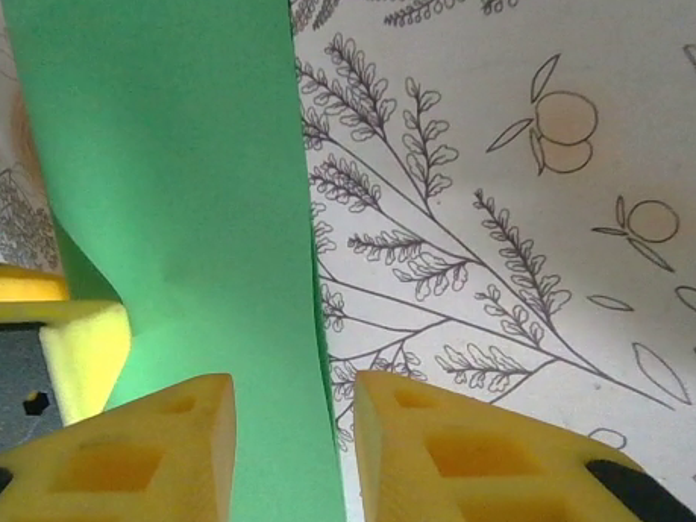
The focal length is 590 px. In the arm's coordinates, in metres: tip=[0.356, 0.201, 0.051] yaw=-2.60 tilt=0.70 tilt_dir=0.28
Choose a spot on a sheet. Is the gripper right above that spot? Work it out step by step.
Sheet: at (164, 84)
Where the gripper would land: (411, 306)
Error right in the image ~ -0.069 m
Error up in the image ~ 0.042 m
Image right, in the arm's axes = (cos(yaw), sin(yaw)) = (cos(-2.60), sin(-2.60)) = (-0.857, -0.516)
Image up, in the arm's axes = (-sin(yaw), cos(yaw)) = (0.516, -0.857)
Move = error right * image right + error up * image up = -0.069 * (-0.857, -0.516) + 0.042 * (0.516, -0.857) = (0.081, 0.000) m
New position = tip + move = (0.356, 0.201) + (0.081, 0.000) = (0.437, 0.201) m
Distance to move = sqrt(0.081**2 + 0.000**2) = 0.081 m
Lined up (within 0.02 m)? 0.081 >= 0.02, so no
